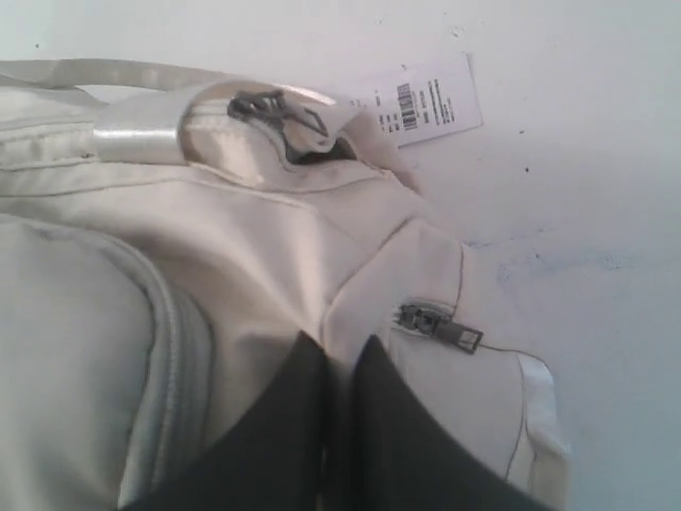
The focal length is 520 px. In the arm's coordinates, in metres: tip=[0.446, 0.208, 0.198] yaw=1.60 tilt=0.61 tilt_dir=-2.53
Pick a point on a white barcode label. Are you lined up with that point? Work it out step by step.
White barcode label: pixel (420, 101)
Going straight down, the gripper lands at: (452, 338)
Gap right in the image ≈ -0.017 m
Gap up in the image ≈ 0.143 m
Image right, in the arm's axes = (cos(yaw), sin(yaw)) = (cos(1.60), sin(1.60)) = (-0.029, 1.000)
Image up, in the arm's axes = (-sin(yaw), cos(yaw)) = (-1.000, -0.029)
Move = gap right * image right + gap up * image up = -0.017 * (-0.029, 1.000) + 0.143 * (-1.000, -0.029) = (-0.143, -0.021) m
New position = tip + move = (0.446, 0.208) + (-0.143, -0.021) = (0.303, 0.187) m
Distance to move = sqrt((-0.143)^2 + (-0.021)^2) = 0.145 m
Lined up (within 0.02 m)? 0.145 >= 0.02, so no
